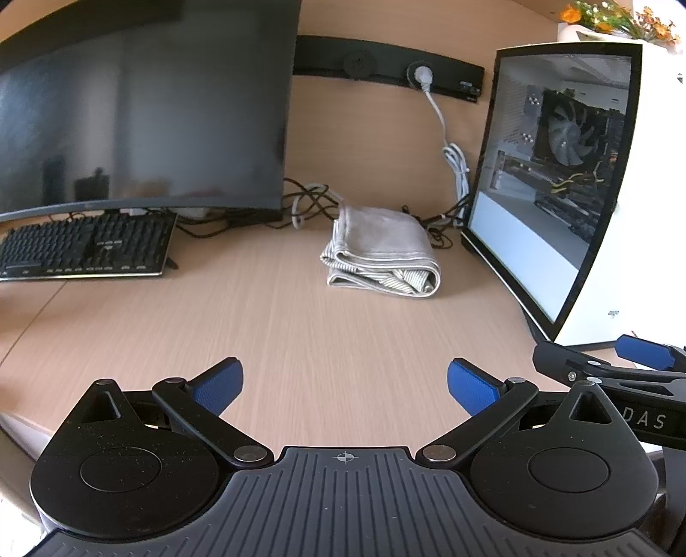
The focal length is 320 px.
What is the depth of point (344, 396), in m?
0.297
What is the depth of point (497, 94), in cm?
47.2
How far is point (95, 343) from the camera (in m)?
0.291
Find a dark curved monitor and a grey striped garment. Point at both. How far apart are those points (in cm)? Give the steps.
Dark curved monitor: at (142, 111), depth ≈ 35.9 cm
Grey striped garment: at (382, 250), depth ≈ 44.3 cm
Offset across the image ≈ 41.2 cm
Depth offset = 44.3 - 35.9 = 8.4 cm
Straight-line distance = √(offset across the image² + depth offset²) = √(41.2² + 8.4²) = 42.0 cm
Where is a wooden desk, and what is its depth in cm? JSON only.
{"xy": [300, 334], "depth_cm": 36.4}
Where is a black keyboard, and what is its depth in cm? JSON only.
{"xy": [86, 248], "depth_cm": 39.4}
